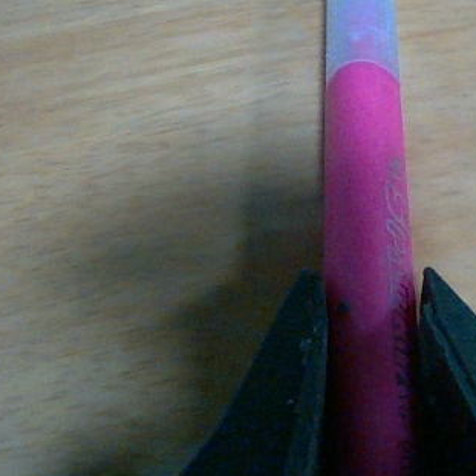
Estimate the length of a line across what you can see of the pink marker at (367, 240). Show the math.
Real size: about 1.4 cm
Edge pixels: (324, 243), (408, 238)
Size in the image = sqrt((408 - 324)^2 + (243 - 238)^2) = 84 px
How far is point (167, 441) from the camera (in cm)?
10.2
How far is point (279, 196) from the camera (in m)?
0.13
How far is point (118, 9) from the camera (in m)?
0.15
